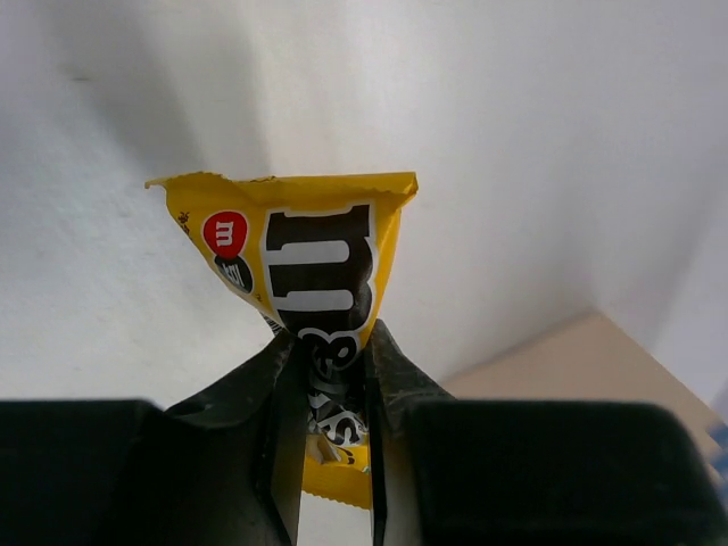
Can you measure the point at column 296, row 107 to the point at column 522, row 68?
A) 20.5 cm
B) 78.4 cm
C) 40.1 cm
D) 10.5 cm

D

Distance from the point at column 295, row 261 to the point at column 270, row 127?
A) 1.8 cm
B) 7.0 cm
C) 3.5 cm
D) 0.9 cm

B

Estimate how far from the lens the point at column 296, row 107 is.
A) 16.1 cm
B) 3.4 cm
C) 7.4 cm

A

Which is farther from the spot the photo was taken from, the point at column 549, row 526 or the point at column 522, row 68?
A) the point at column 522, row 68
B) the point at column 549, row 526

A

quick q: the point at column 406, row 18 under 12 cm from the cam?
A) No
B) Yes

A

